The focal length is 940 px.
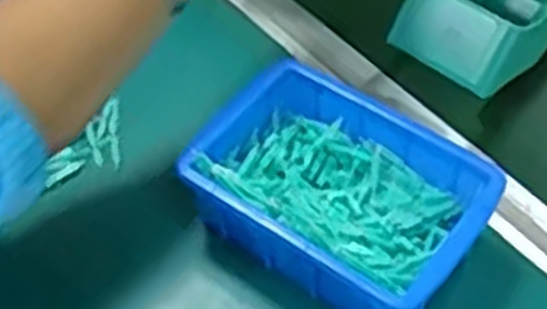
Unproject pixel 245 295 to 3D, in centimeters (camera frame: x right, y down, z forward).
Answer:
(-1.5, 7.2, 48.8)

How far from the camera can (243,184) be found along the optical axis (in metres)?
0.479

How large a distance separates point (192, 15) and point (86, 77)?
0.142m

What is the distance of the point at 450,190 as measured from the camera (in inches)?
19.26

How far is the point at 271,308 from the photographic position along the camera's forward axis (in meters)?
0.483

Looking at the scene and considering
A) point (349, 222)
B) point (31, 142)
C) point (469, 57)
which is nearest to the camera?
point (31, 142)

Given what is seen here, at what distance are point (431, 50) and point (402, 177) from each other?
0.095 meters

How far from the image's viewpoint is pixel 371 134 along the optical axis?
1.656 feet

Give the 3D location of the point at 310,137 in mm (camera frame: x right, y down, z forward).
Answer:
(20, -9, 509)

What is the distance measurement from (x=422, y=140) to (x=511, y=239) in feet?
0.229

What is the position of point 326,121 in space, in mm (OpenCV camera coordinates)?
(29, -18, 516)

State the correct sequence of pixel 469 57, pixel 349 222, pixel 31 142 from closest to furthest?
1. pixel 31 142
2. pixel 349 222
3. pixel 469 57

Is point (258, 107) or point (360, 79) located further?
point (360, 79)

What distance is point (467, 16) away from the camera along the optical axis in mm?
536

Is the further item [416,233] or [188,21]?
[188,21]

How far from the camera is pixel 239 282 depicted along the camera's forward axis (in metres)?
0.492

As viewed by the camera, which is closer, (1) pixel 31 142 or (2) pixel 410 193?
(1) pixel 31 142

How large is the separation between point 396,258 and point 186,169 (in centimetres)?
11.4

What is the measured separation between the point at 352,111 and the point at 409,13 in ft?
0.283

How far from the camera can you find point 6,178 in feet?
1.330

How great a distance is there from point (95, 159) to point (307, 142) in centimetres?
12.7

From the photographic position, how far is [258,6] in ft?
2.060

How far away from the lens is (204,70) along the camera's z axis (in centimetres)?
58.2
